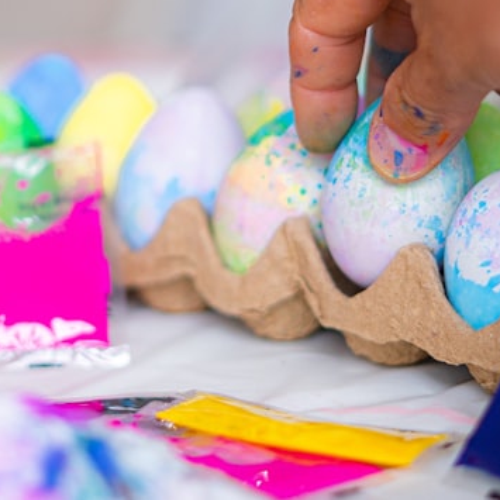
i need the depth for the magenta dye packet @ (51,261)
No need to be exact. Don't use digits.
Twenty inches
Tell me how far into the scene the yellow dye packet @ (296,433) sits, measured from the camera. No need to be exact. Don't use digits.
Sixteen inches
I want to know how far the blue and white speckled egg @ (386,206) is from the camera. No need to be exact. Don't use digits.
Eighteen inches
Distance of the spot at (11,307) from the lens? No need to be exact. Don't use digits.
Nineteen inches
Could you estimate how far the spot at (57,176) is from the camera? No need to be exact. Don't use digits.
Twenty-one inches
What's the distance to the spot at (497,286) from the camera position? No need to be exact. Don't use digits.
Seventeen inches
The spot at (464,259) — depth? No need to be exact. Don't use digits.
Seventeen inches
